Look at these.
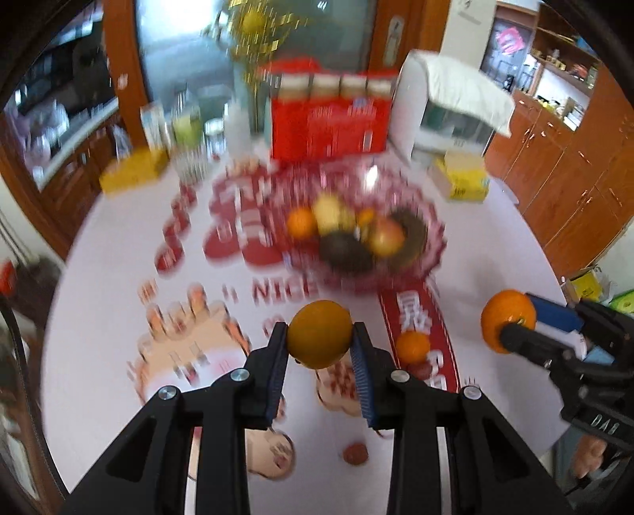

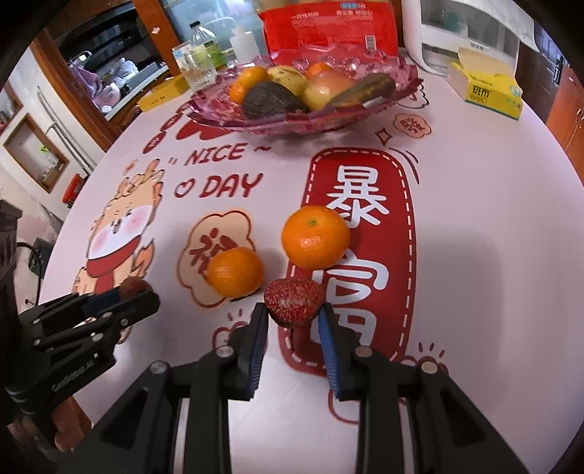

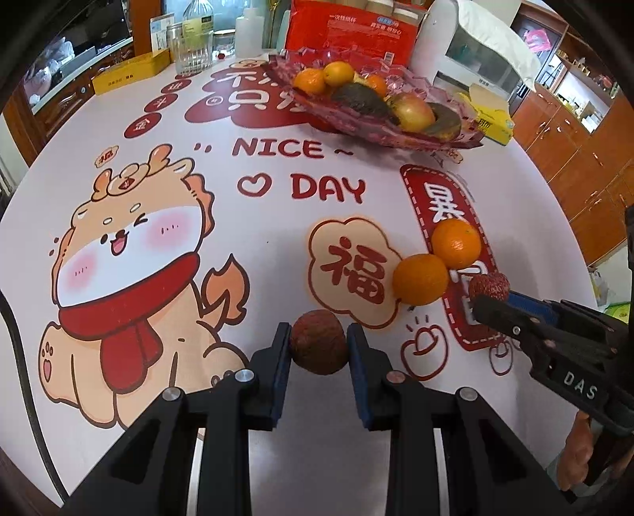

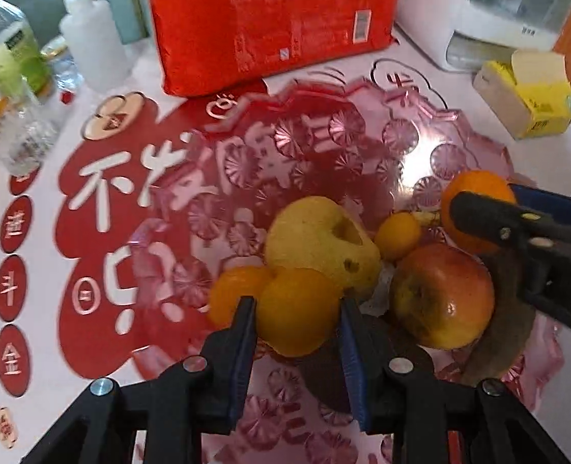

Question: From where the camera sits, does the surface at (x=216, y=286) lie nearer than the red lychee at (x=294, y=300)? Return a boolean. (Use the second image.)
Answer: false

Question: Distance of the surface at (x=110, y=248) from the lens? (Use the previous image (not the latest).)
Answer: 149 mm

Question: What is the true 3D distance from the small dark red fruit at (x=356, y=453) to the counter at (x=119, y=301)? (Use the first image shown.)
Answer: 404 mm

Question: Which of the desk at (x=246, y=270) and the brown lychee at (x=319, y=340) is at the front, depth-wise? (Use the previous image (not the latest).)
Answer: the brown lychee

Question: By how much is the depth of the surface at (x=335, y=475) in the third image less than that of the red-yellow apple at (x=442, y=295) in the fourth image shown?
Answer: 42 mm

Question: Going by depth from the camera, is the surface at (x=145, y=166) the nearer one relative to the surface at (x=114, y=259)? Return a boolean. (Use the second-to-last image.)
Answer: false

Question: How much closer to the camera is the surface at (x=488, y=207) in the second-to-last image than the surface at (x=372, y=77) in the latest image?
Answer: 65 mm

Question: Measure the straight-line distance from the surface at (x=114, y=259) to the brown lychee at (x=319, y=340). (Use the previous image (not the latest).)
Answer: 173 mm

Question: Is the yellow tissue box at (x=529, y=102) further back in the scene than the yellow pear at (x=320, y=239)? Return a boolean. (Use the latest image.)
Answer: true

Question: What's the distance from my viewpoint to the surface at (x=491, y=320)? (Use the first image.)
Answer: 127 mm

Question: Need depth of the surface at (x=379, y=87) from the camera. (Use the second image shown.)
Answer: 150 mm

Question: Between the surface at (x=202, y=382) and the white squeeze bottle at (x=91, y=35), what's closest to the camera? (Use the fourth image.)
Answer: the surface at (x=202, y=382)

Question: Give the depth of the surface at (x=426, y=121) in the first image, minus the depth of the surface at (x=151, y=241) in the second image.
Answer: 215 mm

